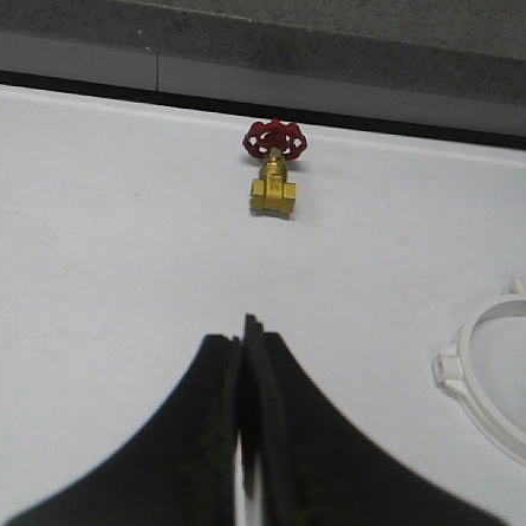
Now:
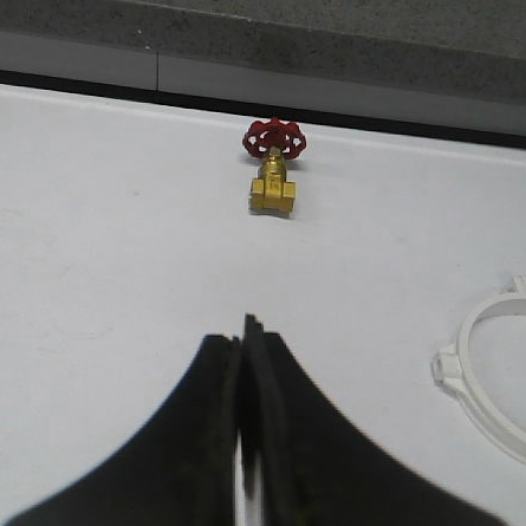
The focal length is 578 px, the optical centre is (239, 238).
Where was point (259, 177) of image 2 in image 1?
[259, 178]
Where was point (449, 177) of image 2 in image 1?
[450, 178]
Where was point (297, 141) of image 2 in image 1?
[297, 141]
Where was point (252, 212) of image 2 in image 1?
[252, 213]
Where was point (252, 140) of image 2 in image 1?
[252, 140]
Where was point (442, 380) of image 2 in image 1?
[443, 381]
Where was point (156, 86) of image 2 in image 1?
[156, 87]
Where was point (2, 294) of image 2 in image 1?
[2, 296]
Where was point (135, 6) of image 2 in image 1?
[135, 6]
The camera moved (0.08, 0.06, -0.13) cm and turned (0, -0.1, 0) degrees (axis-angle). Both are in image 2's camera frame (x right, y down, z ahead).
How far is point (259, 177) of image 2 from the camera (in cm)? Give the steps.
Same point in image 1: (259, 178)
Lens distortion: small
With the camera's turn undone = (259, 178) rotated by (0, 0.1, 0) degrees = (260, 178)
Shift in x = 260 - 259 = 1 px, too small to triangulate
Depth ≈ 46.5 cm
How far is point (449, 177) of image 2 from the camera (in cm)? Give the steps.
Same point in image 1: (450, 178)
Lens distortion: small
With the camera's turn undone = (450, 178) rotated by (0, 0.1, 0) degrees = (451, 178)
Shift in x = 451 - 449 = 2 px, too small to triangulate
Depth ≈ 51.8 cm
